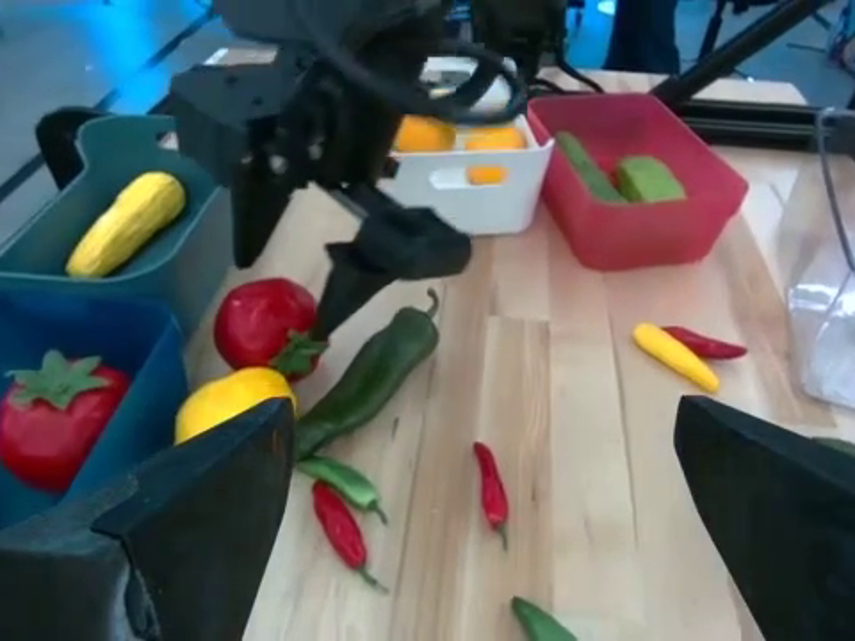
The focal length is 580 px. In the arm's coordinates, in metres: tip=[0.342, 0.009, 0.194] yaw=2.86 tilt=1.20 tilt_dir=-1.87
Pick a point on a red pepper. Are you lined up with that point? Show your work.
Red pepper: at (496, 508)
Where the gripper would land, going straight down: below the picture
Gap right in the picture ≈ 0.028 m
Gap up in the picture ≈ 0.093 m
Picture right, in the arm's axes = (cos(yaw), sin(yaw)) = (cos(2.86), sin(2.86)) = (-0.961, 0.278)
Picture up, in the arm's axes = (-sin(yaw), cos(yaw)) = (-0.278, -0.961)
Move = gap right × picture right + gap up × picture up = 0.028 × (-0.961, 0.278) + 0.093 × (-0.278, -0.961) = (-0.053, -0.082) m
Target = tip + move = (0.342, 0.009) + (-0.053, -0.082) = (0.289, -0.073) m
Distance to move = √((-0.053)² + (-0.082)²) = 0.098 m
Lined up (within 0.02 m)? 0.098 ≥ 0.02, so no
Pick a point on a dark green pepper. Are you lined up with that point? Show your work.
Dark green pepper: at (398, 348)
Where the gripper would land, going straight down: below the picture
Gap right in the picture ≈ -0.027 m
Gap up in the picture ≈ 0.189 m
Picture right, in the arm's axes = (cos(yaw), sin(yaw)) = (cos(2.86), sin(2.86)) = (-0.961, 0.278)
Picture up, in the arm's axes = (-sin(yaw), cos(yaw)) = (-0.278, -0.961)
Move = gap right × picture right + gap up × picture up = -0.027 × (-0.961, 0.278) + 0.189 × (-0.278, -0.961) = (-0.027, -0.189) m
Target = tip + move = (0.342, 0.009) + (-0.027, -0.189) = (0.315, -0.180) m
Distance to move = √((-0.027)² + (-0.189)²) = 0.191 m
Lined up (within 0.02 m)? 0.191 ≥ 0.02, so no
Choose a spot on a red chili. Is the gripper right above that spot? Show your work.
Red chili: at (333, 515)
Where the gripper would land, going straight down: below the picture
Gap right in the picture ≈ -0.056 m
Gap up in the picture ≈ 0.089 m
Picture right, in the arm's axes = (cos(yaw), sin(yaw)) = (cos(2.86), sin(2.86)) = (-0.961, 0.278)
Picture up, in the arm's axes = (-sin(yaw), cos(yaw)) = (-0.278, -0.961)
Move = gap right × picture right + gap up × picture up = -0.056 × (-0.961, 0.278) + 0.089 × (-0.278, -0.961) = (0.029, -0.101) m
Target = tip + move = (0.342, 0.009) + (0.029, -0.101) = (0.371, -0.092) m
Distance to move = √(0.029² + (-0.101)²) = 0.105 m
Lined up (within 0.02 m)? 0.105 ≥ 0.02, so no
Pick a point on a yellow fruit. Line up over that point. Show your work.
Yellow fruit: at (232, 394)
Where the gripper would land, going straight down: below the picture
Gap right in the picture ≈ -0.113 m
Gap up in the picture ≈ 0.139 m
Picture right, in the arm's axes = (cos(yaw), sin(yaw)) = (cos(2.86), sin(2.86)) = (-0.961, 0.278)
Picture up, in the arm's axes = (-sin(yaw), cos(yaw)) = (-0.278, -0.961)
Move = gap right × picture right + gap up × picture up = -0.113 × (-0.961, 0.278) + 0.139 × (-0.278, -0.961) = (0.070, -0.165) m
Target = tip + move = (0.342, 0.009) + (0.070, -0.165) = (0.412, -0.156) m
Distance to move = √(0.070² + (-0.165)²) = 0.179 m
Lined up to begin with (within 0.02 m)? 0.179 ≥ 0.02, so no
